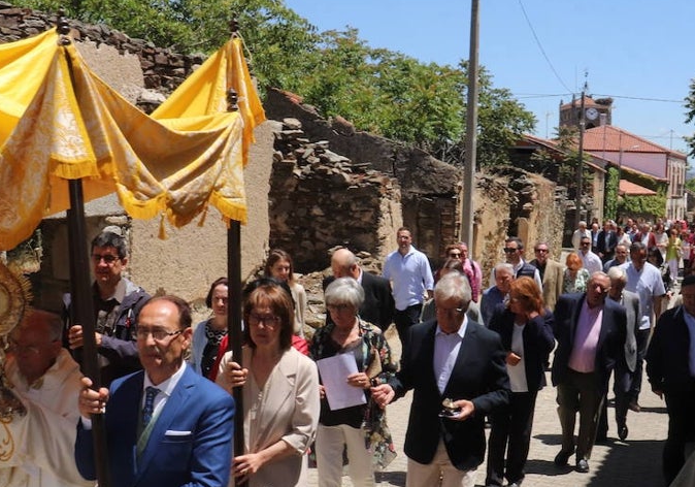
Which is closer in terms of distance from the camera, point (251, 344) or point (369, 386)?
point (251, 344)

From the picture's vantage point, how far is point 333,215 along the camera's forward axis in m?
18.9

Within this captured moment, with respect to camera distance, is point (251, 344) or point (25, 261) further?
point (25, 261)

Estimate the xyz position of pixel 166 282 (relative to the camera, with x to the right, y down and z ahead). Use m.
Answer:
(-1.82, 0.39, 10.68)

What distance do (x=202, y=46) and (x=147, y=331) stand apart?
2470 cm

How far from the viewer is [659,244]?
30.5m

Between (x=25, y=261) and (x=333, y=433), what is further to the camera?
(x=25, y=261)

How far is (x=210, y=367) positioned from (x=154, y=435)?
2.50 m

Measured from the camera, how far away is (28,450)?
4.55 metres

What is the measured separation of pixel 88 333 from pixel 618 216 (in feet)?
206

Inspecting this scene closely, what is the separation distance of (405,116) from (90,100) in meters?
42.3

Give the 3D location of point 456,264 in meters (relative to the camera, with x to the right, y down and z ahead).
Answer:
(1.22, 0.24, 12.03)

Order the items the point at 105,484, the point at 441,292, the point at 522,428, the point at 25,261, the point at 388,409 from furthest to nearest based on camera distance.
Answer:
the point at 25,261 > the point at 388,409 > the point at 522,428 > the point at 441,292 > the point at 105,484

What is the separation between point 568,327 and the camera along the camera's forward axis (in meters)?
9.68

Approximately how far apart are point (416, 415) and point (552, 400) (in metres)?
7.71

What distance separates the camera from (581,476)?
9578mm

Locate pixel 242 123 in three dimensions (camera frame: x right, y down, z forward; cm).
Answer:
(-50, -57, 507)

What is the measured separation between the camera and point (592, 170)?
5926cm

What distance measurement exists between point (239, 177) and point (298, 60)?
34.1 m

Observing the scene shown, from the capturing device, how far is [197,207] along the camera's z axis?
4694mm

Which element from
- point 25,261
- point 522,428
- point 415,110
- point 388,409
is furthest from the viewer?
point 415,110

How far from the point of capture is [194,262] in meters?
11.1

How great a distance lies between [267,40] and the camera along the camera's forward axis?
33.0 metres
